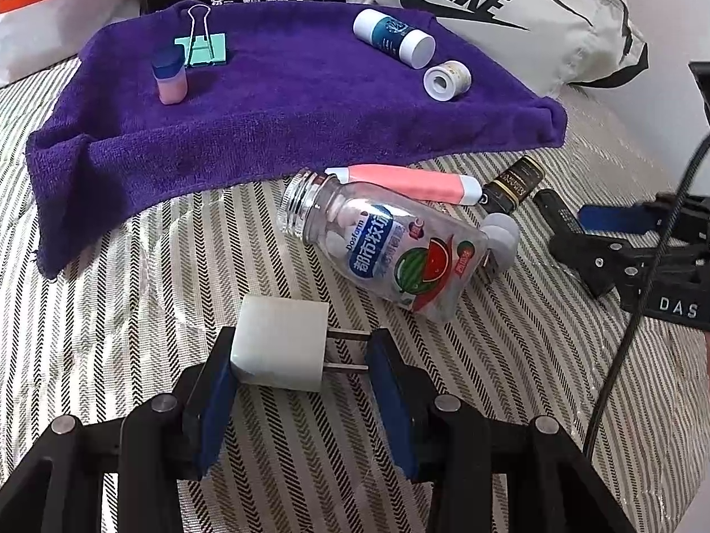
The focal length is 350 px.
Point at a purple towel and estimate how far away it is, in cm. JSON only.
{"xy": [310, 110], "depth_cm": 15.3}
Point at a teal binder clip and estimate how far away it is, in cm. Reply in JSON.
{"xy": [200, 47], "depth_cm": 23.2}
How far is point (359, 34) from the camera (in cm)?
28.5
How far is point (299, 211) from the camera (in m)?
0.14
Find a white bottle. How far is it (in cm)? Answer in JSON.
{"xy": [392, 34], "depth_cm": 25.7}
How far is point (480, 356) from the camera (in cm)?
12.7
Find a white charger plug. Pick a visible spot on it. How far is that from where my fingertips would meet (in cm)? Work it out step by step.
Where the fingertips would meet: pixel (304, 338), depth ≈ 13.1 cm
White charger plug: pixel (282, 351), depth ≈ 10.0 cm
Ahead = object depth − fingertip depth = 10.0 − 13.1 = -3.1 cm
Right of the fingertips ≈ -0.6 cm
Down from the fingertips ≈ -0.4 cm
Total distance = √(ahead² + right² + down²) = √((-3.1)² + (-0.6)² + (-0.4)²) = 3.2 cm
